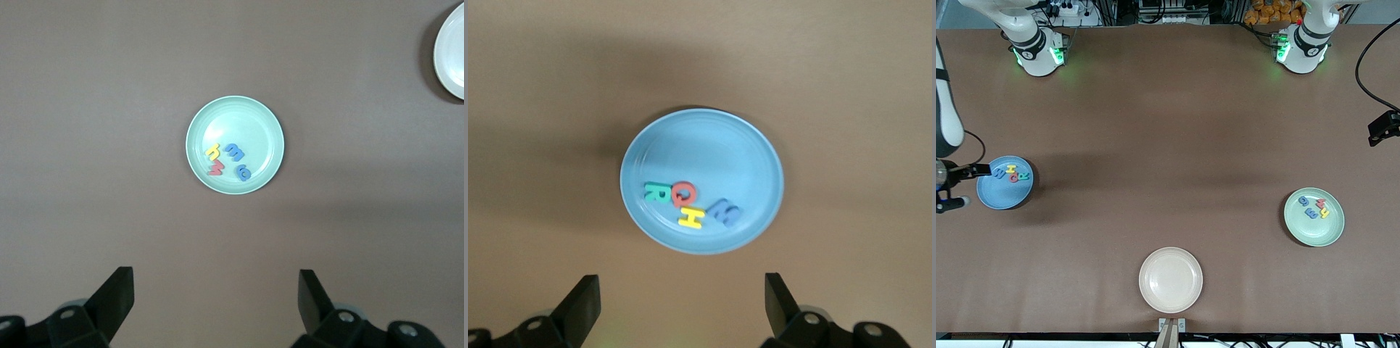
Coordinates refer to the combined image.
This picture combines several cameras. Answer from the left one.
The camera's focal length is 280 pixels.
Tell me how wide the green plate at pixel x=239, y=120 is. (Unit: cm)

20 cm

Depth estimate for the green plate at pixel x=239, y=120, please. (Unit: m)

0.58 m

